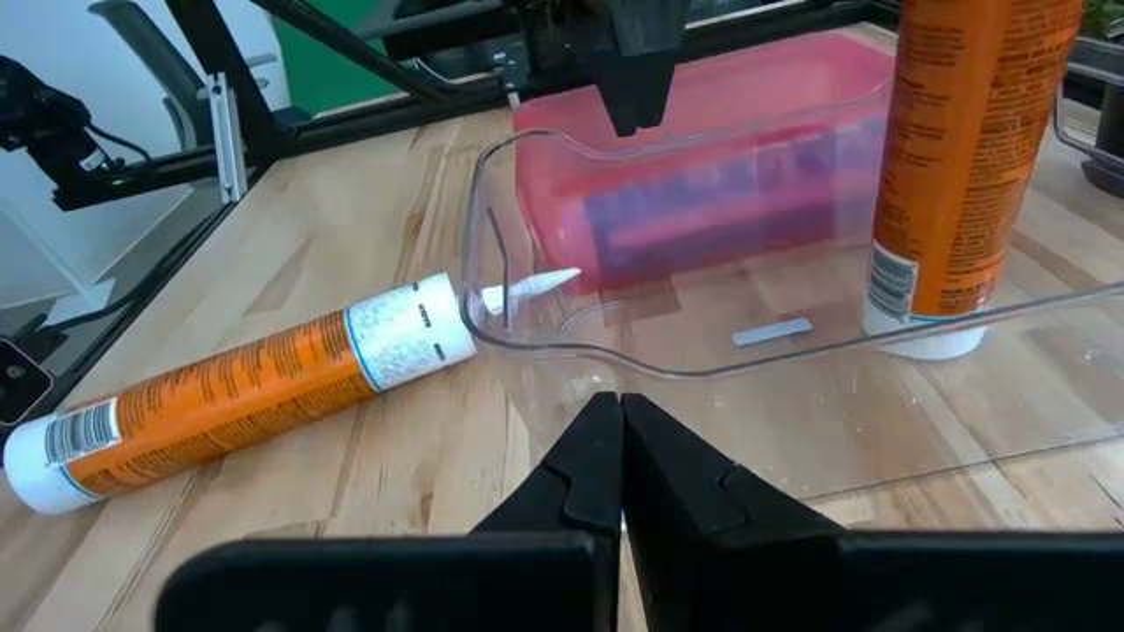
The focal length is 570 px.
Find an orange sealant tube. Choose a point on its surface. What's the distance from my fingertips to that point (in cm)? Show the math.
Where the fingertips would meet: at (623, 415), depth ≈ 10.9 cm
Orange sealant tube: at (95, 450), depth ≈ 25.5 cm
Forward = object depth - fingertip depth = 25.5 - 10.9 = 14.6 cm
Right of the fingertips ≈ -22.5 cm
Down from the fingertips ≈ 4.1 cm
Straight-line distance = √(forward² + right² + down²) = √(14.6² + (-22.5)² + 4.1²) = 27.1 cm
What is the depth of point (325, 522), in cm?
24.7
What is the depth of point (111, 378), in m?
0.378
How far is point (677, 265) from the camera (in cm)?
33.6
